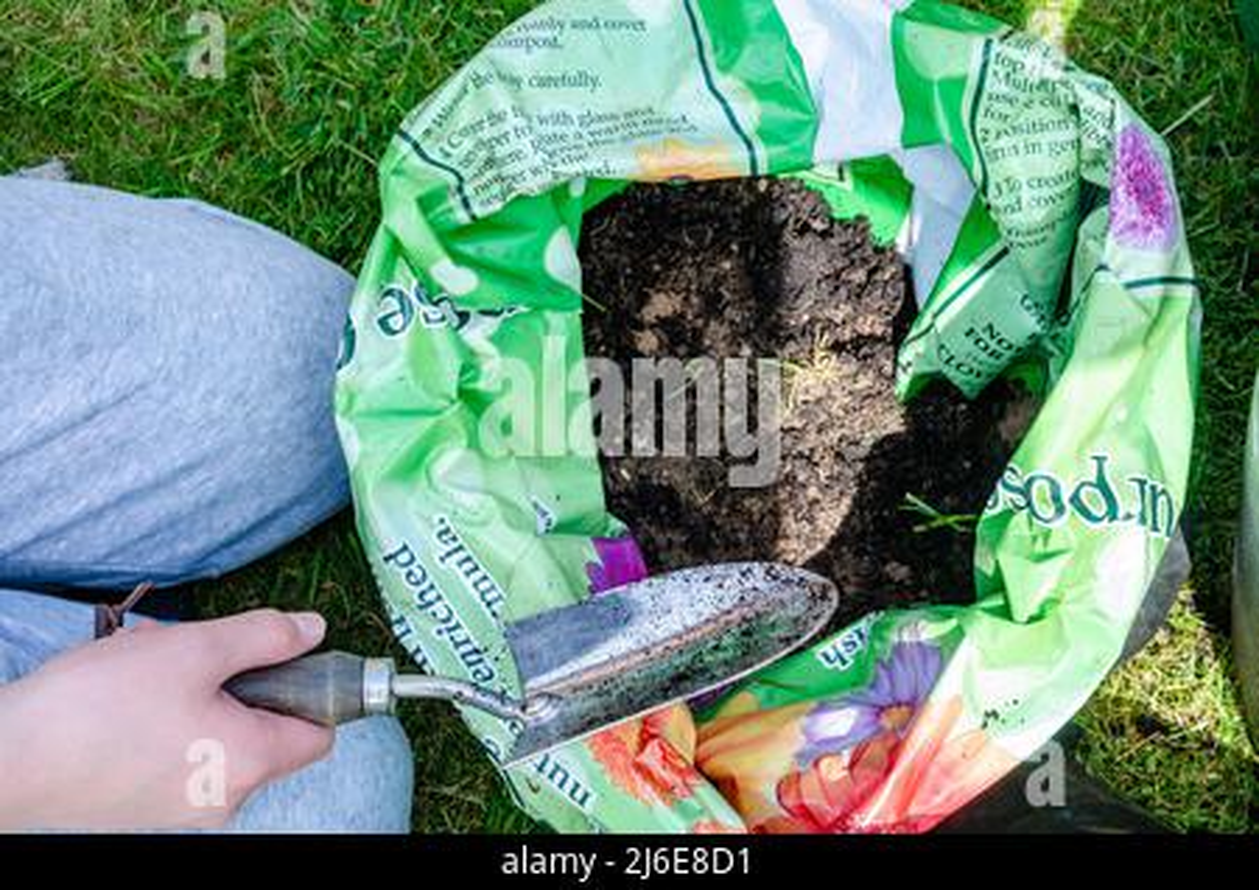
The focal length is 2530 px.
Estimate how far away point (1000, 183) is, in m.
1.241
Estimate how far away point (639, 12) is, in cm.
125.5
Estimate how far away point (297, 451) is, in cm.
125.9
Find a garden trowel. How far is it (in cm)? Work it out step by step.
Location: (586, 653)
Edge pixels: (239, 698), (832, 608)
Size in pixels = sqrt((832 - 239)^2 + (698 - 608)^2) = 600 px
Physical size: about 28.6 cm
Distance from the camera = focal length * physical size / size in pixels = 2530 * 28.6 / 600 = 120.6 cm
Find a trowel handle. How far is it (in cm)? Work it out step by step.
Location: (356, 689)
Edge pixels: (225, 684), (544, 703)
Size in pixels = sqrt((544 - 225)^2 + (703 - 684)^2) = 320 px
Physical size: about 13.7 cm
Distance from the camera = focal length * physical size / size in pixels = 2530 * 13.7 / 320 = 108.3 cm
